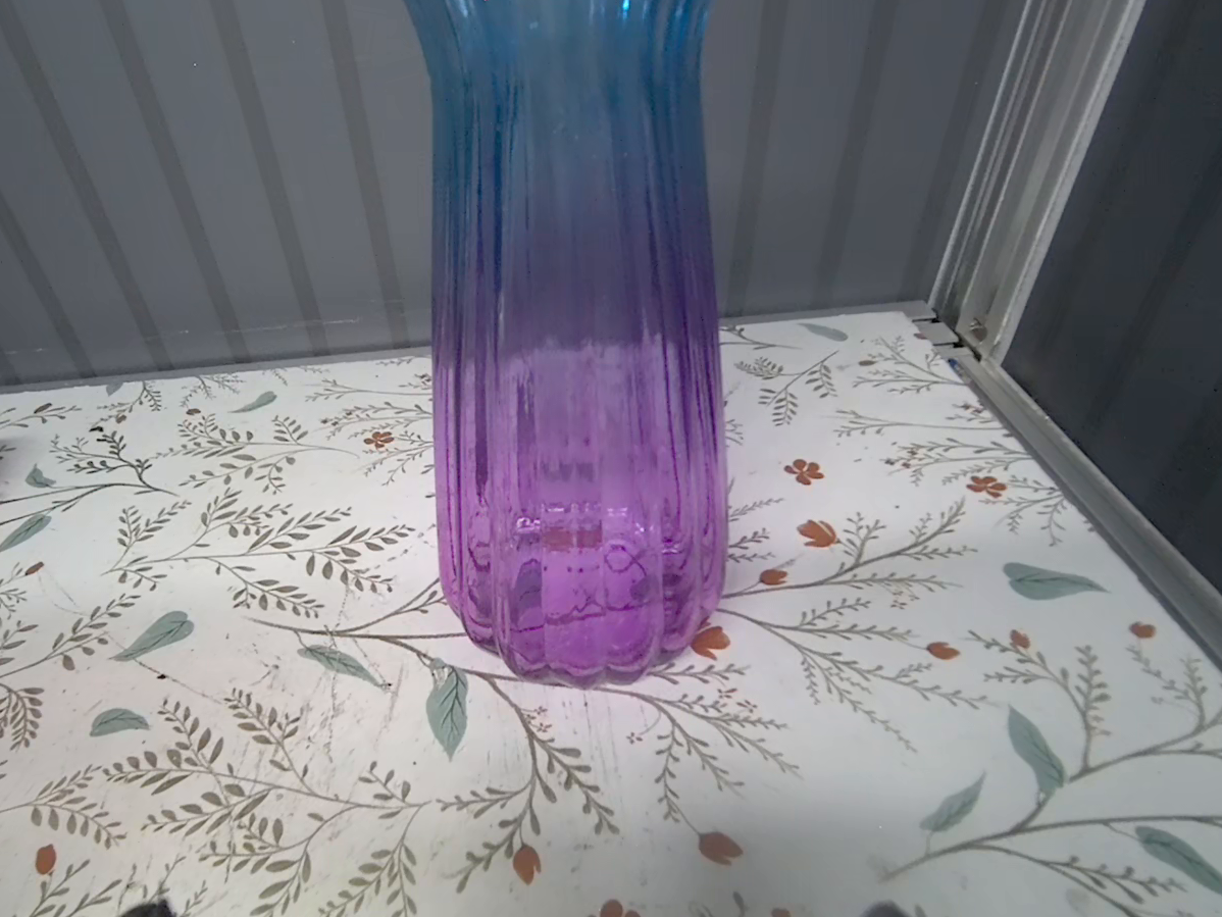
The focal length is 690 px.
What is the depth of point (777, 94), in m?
0.38
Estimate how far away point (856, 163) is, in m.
0.40
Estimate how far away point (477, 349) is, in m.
0.19
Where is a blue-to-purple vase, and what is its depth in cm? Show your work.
Location: (578, 401)
Endpoints: (432, 320), (718, 317)
Size in pixels = √((718 - 432)² + (320 - 317)²) = 286 px
Physical size ≈ 7.9 cm
Distance = focal length · physical size / size in pixels = 690 · 7.9 / 286 = 19.1 cm
